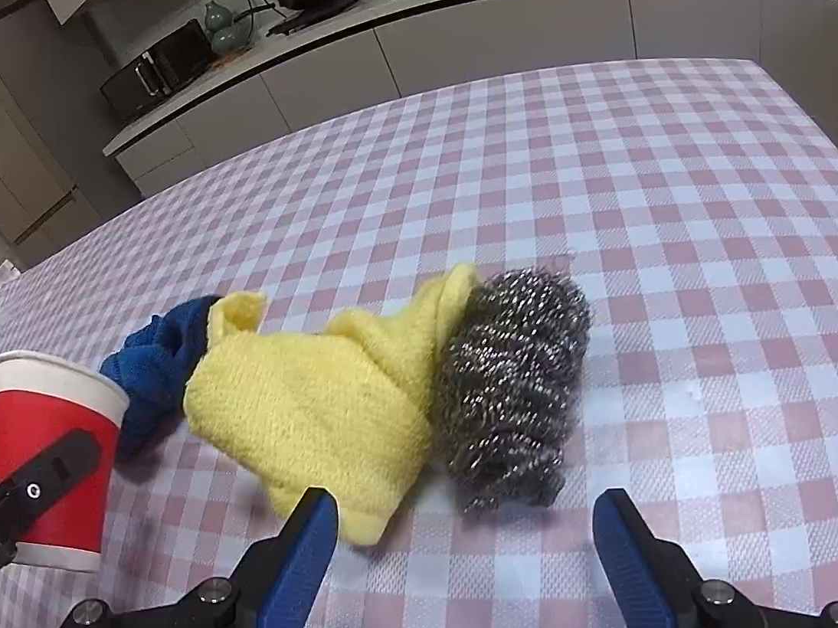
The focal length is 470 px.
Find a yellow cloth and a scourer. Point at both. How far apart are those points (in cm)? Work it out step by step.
Yellow cloth: at (313, 406), depth ≈ 13.6 cm
Scourer: at (512, 383), depth ≈ 13.1 cm
Offset across the image ≈ 5.9 cm
Depth offset = 13.6 − 13.1 = 0.5 cm
Straight-line distance = √(offset across the image² + depth offset²) = √(5.9² + 0.5²) = 5.9 cm
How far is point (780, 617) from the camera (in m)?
0.066
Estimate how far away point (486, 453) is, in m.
0.130
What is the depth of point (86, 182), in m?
1.477
